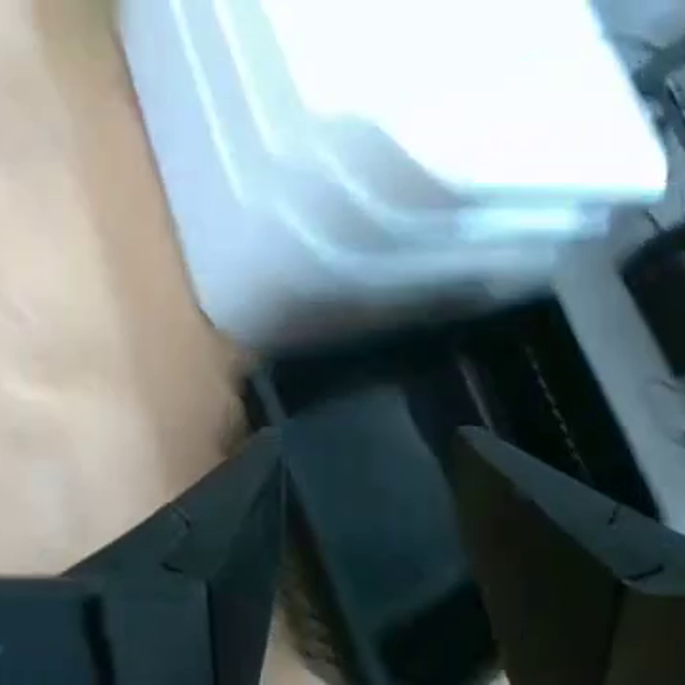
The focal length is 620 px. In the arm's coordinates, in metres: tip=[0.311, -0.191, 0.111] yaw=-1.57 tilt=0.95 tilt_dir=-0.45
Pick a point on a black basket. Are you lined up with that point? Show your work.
Black basket: at (362, 467)
Spot straight below the gripper: (154, 539)
Gap right in the image ~ 0.071 m
Gap up in the image ~ 0.030 m
Image right, in the arm's axes = (cos(yaw), sin(yaw)) = (cos(-1.57), sin(-1.57)) = (0.001, -1.000)
Image up, in the arm's axes = (-sin(yaw), cos(yaw)) = (1.000, 0.001)
Move = gap right * image right + gap up * image up = 0.071 * (0.001, -1.000) + 0.030 * (1.000, 0.001) = (0.030, -0.071) m
Goal = tip + move = (0.311, -0.191) + (0.030, -0.071) = (0.341, -0.262) m
Length of the move = sqrt(0.030**2 + (-0.071)**2) = 0.077 m
Lined up (within 0.02 m)? 0.077 >= 0.02, so no
